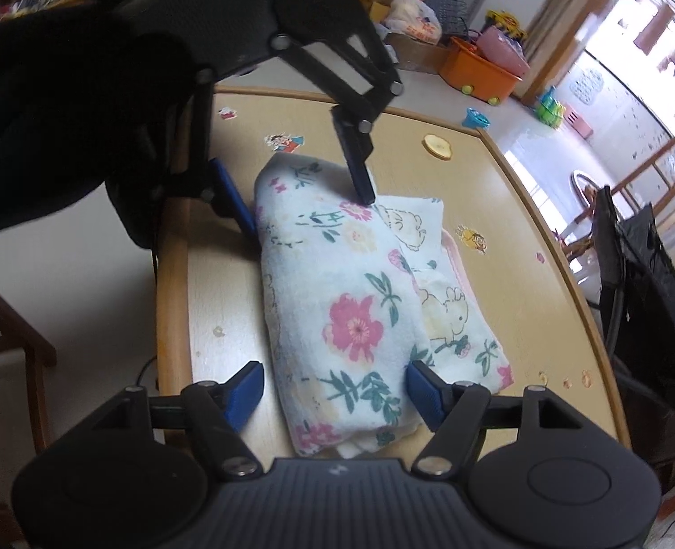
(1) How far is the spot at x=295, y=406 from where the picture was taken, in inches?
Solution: roughly 4.7 inches
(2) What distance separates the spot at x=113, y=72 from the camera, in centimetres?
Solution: roughly 10.2 centimetres
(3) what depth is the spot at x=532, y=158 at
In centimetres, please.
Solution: roughly 168.3 centimetres
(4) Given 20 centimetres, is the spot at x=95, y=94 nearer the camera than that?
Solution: yes
